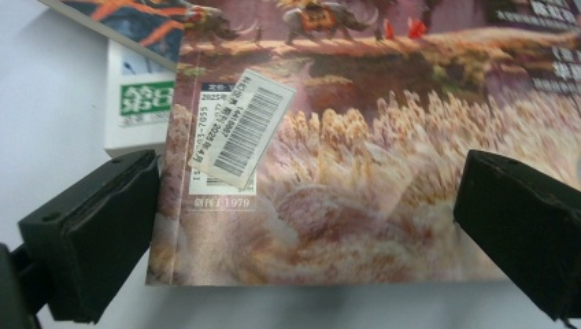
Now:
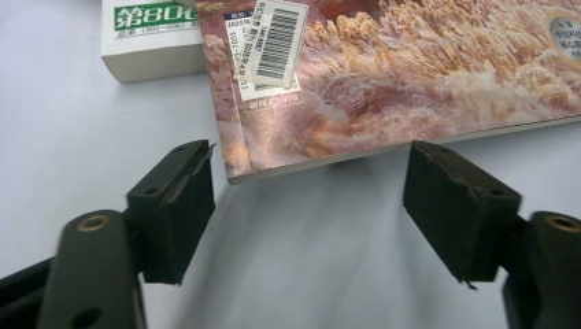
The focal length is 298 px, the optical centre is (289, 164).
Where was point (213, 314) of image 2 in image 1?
out of view
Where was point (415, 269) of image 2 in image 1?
out of view
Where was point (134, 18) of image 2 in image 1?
[143, 100]
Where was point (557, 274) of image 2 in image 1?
on the gripper
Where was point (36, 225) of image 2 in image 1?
out of view
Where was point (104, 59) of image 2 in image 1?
[108, 152]
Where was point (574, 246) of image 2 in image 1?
on the gripper
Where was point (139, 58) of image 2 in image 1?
[146, 149]
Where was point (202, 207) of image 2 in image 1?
on the gripper
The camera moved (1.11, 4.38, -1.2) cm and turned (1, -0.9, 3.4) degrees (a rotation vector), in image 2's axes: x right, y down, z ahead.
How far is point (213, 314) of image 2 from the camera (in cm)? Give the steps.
Same point in image 1: out of view, so can't triangulate
Estimated depth ≈ 10.1 cm
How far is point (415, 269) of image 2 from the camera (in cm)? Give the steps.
Same point in image 1: out of view, so can't triangulate
Estimated depth ≈ 11.0 cm
